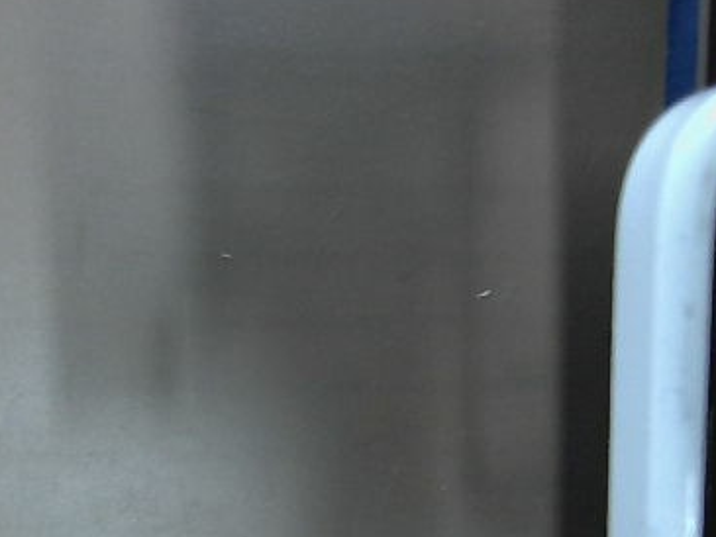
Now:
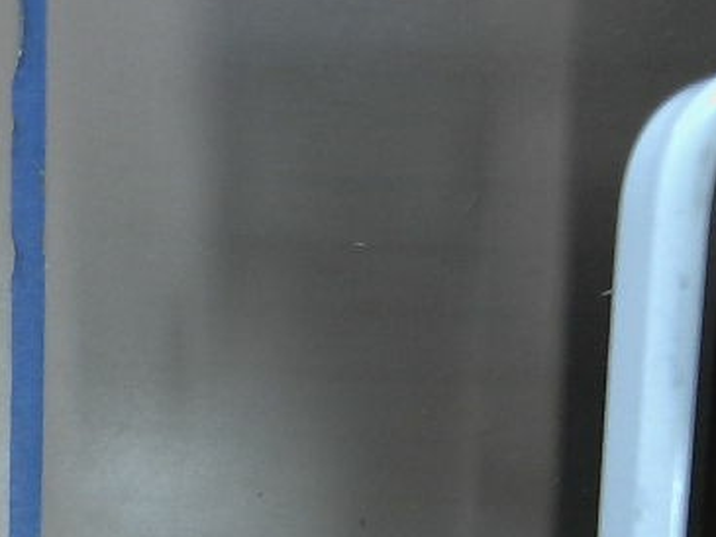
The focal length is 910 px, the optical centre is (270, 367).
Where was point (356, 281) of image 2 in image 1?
[224, 294]
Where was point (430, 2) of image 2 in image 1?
[286, 3]
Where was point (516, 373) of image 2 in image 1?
[396, 381]
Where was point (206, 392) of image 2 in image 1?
[75, 416]
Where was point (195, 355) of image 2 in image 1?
[61, 379]
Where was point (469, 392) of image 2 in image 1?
[348, 404]
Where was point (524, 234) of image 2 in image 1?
[396, 238]
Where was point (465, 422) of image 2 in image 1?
[346, 434]
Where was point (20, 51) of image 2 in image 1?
out of view
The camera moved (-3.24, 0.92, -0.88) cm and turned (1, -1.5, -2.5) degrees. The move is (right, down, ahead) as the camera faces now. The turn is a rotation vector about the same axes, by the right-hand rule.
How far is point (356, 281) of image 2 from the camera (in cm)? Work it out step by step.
In image 1: (224, 294)
Lens distortion: small
Corrected for the turn = (224, 294) rotated by (-1, 1.5, 2.5) degrees = (251, 309)
Disparity in x = 251 - 356 = -105 px
Pixels from centre = 251 - 270 = -19 px
Depth = (focal length * move right - pixels from centre * move ahead) / disparity = (910 * (-3.24) - (-19) * (-0.88)) / (-105) = (-2948.4 - 16.72) / (-105) = -2965.12 / (-105) = 28.2 cm
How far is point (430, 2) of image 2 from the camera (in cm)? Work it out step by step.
In image 1: (286, 3)
Lens distortion: small
Corrected for the turn = (286, 3) rotated by (-1, 1.5, 2.5) degrees = (325, 22)
Disparity in x = 325 - 430 = -105 px
Pixels from centre = 325 - 270 = 55 px
Depth = (focal length * move right - pixels from centre * move ahead) / disparity = (910 * (-3.24) - 55 * (-0.88)) / (-105) = (-2948.4 - (-48.4)) / (-105) = -2900 / (-105) = 27.6 cm
